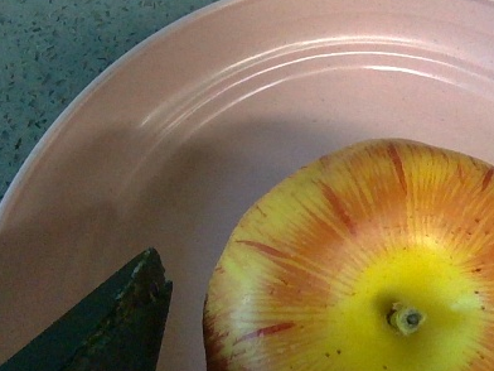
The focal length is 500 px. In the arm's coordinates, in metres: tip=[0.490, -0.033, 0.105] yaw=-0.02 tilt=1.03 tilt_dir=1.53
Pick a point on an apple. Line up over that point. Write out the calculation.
Apple: pixel (407, 313)
Spot straight below the gripper: (365, 256)
Error right in the picture: about 0.002 m
Error up in the picture: about -0.016 m
Picture right, in the arm's axes = (cos(yaw), sin(yaw)) = (cos(-0.02), sin(-0.02)) = (1.000, -0.020)
Picture up, in the arm's axes = (-sin(yaw), cos(yaw)) = (0.020, 1.000)
Move = error right * picture right + error up * picture up = 0.002 * (1.000, -0.020) + (-0.016) * (0.020, 1.000) = (0.002, -0.016) m
Goal = tip + move = (0.490, -0.033) + (0.002, -0.016) = (0.492, -0.049) m
Distance to move = sqrt(0.002^2 + (-0.016)^2) = 0.016 m
Lined up to begin with (within 0.02 m)? 0.016 < 0.02, so yes
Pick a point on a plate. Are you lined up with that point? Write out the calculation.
Plate: pixel (298, 80)
Spot straight below the gripper: (365, 256)
Error right in the picture: about -0.015 m
Error up in the picture: about 0.066 m
Picture right, in the arm's axes = (cos(yaw), sin(yaw)) = (cos(-0.02), sin(-0.02)) = (1.000, -0.020)
Picture up, in the arm's axes = (-sin(yaw), cos(yaw)) = (0.020, 1.000)
Move = error right * picture right + error up * picture up = -0.015 * (1.000, -0.020) + 0.066 * (0.020, 1.000) = (-0.014, 0.066) m
Goal = tip + move = (0.490, -0.033) + (-0.014, 0.066) = (0.476, 0.033) m
Distance to move = sqrt((-0.014)^2 + 0.066^2) = 0.067 m
Lined up (within 0.02 m)? 0.067 >= 0.02, so no
